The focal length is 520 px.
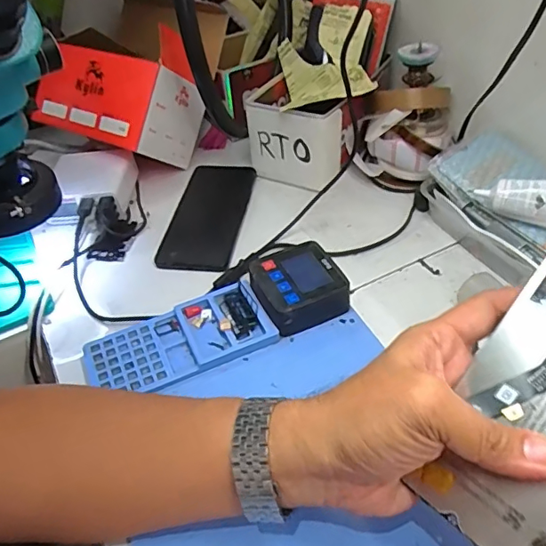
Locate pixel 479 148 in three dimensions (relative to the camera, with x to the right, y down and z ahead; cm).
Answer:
(20.7, -12.4, 51.9)

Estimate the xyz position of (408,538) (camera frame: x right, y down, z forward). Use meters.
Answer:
(0.081, 0.159, 0.312)

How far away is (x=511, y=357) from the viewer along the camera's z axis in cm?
26.9

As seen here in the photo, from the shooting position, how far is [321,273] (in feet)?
1.432

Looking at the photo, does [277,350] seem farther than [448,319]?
Yes

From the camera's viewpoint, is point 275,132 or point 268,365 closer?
point 268,365

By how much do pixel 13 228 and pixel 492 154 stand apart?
0.446 m

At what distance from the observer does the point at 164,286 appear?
0.500 metres

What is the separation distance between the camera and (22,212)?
417 millimetres

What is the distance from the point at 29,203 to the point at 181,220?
0.156 metres

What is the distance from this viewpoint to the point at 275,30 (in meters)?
0.690

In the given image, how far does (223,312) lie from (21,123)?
0.715 feet

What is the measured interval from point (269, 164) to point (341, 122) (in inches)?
3.63

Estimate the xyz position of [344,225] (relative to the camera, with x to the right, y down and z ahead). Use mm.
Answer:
(74, -49, 536)

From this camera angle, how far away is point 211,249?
51.1 cm

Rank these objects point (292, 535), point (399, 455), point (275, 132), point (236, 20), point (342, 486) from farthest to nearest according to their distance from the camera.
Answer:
point (236, 20), point (275, 132), point (292, 535), point (342, 486), point (399, 455)

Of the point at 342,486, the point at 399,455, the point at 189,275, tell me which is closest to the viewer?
the point at 399,455

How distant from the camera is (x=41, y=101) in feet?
2.042

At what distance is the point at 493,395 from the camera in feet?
0.865

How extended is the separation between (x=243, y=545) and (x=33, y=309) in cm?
28.1

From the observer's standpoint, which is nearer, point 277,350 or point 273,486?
point 273,486

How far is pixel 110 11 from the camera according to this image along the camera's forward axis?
0.719 meters

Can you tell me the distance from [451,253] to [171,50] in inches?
16.51
